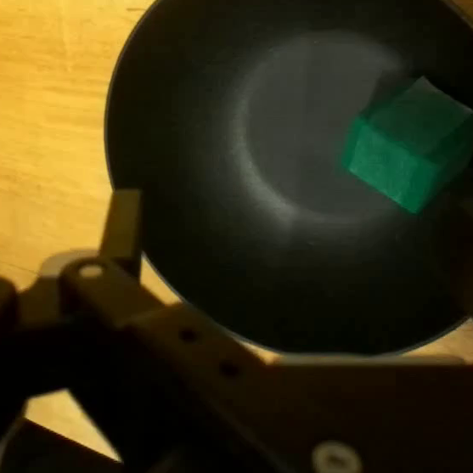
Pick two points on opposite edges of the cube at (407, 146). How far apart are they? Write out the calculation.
Physical size: about 4.6 cm
Opposite edges: (377, 192), (444, 92)
Size in pixels = sqrt((444 - 377)^2 + (192 - 92)^2) = 120 px
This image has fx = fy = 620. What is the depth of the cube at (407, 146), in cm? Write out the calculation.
Distance = focal length * physical size / size in pixels = 620 * 4.6 / 120 = 23.8 cm
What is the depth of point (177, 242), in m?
0.305
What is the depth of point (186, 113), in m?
0.303
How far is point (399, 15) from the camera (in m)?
0.239
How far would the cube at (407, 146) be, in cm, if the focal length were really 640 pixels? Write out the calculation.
Distance = focal length * physical size / size in pixels = 640 * 4.6 / 120 = 24.5 cm
